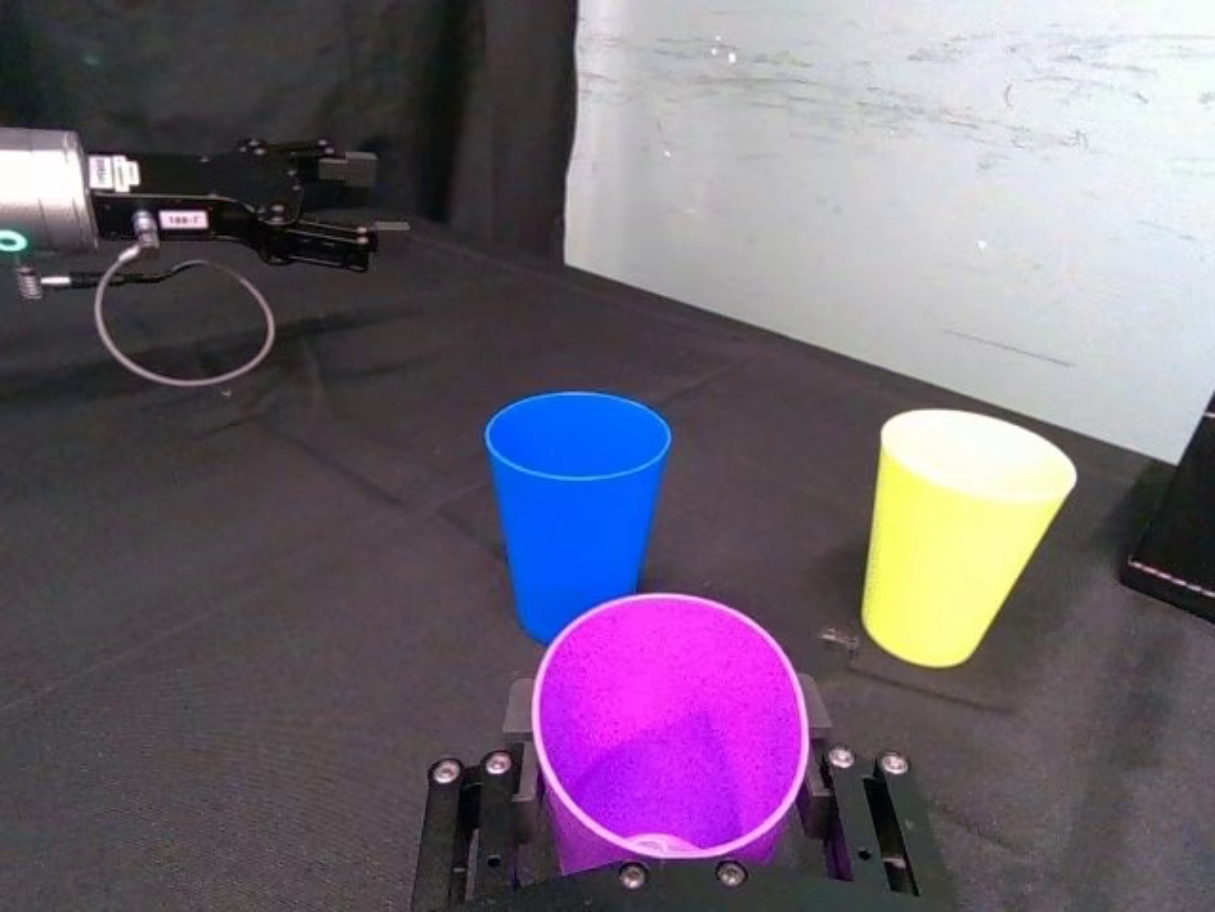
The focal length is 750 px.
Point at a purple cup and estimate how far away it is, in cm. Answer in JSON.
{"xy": [665, 730], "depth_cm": 18.5}
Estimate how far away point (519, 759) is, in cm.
15.6
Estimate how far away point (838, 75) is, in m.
0.740
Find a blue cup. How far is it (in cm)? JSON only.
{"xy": [574, 502], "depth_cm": 23.5}
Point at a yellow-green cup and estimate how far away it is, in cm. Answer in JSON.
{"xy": [959, 534], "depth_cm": 24.3}
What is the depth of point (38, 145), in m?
0.342
